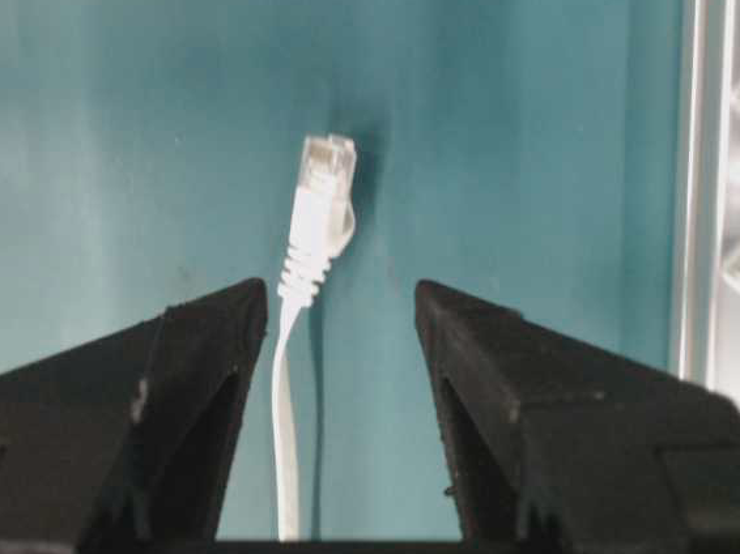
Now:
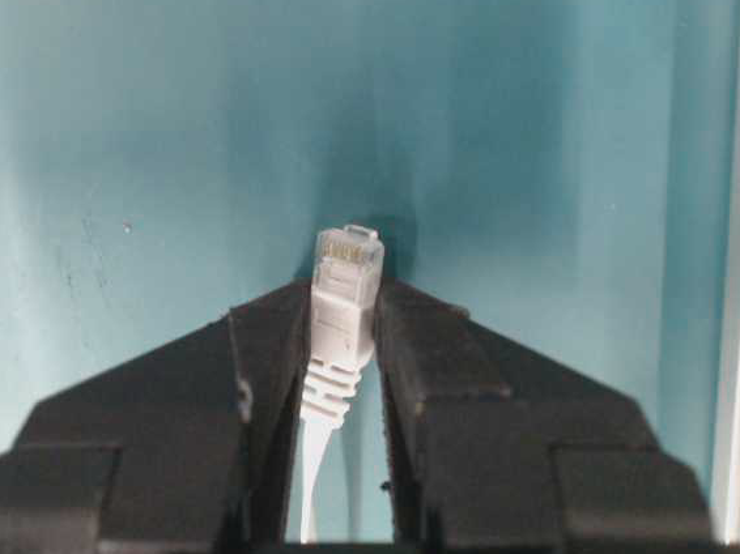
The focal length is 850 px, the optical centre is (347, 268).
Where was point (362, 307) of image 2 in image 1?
[337, 187]
